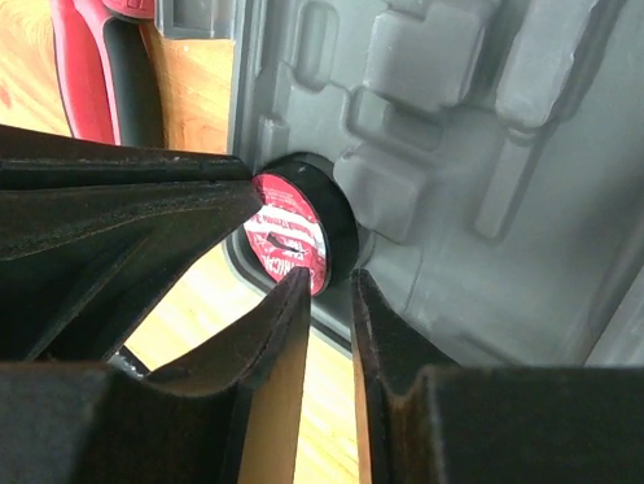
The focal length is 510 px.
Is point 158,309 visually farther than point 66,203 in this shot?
Yes

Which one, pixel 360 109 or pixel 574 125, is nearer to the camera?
pixel 574 125

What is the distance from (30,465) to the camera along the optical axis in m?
0.032

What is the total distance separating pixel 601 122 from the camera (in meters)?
0.105

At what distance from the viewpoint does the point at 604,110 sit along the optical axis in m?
0.104

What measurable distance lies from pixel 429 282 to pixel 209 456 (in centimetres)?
10.6

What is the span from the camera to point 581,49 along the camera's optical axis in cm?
9.8

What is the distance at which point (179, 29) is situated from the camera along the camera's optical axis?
0.136 m

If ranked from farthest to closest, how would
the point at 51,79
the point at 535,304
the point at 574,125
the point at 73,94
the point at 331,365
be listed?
the point at 51,79, the point at 73,94, the point at 331,365, the point at 535,304, the point at 574,125

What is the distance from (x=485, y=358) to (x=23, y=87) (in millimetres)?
291

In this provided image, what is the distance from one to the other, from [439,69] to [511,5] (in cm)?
2.0

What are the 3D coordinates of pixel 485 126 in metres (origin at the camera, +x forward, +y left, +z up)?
(0.121, -0.040, 0.028)

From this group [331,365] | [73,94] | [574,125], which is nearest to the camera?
[574,125]

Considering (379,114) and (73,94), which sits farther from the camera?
(73,94)

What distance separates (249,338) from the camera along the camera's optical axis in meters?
0.095

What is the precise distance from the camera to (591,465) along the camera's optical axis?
3.0cm

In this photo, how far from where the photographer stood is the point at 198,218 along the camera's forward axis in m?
0.142

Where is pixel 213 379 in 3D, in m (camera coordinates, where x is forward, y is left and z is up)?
(0.073, 0.015, -0.019)

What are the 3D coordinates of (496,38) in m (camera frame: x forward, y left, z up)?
(0.107, -0.039, 0.045)

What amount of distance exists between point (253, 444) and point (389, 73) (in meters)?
0.090

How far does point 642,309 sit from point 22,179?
0.454 feet

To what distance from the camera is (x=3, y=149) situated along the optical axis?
0.118 metres
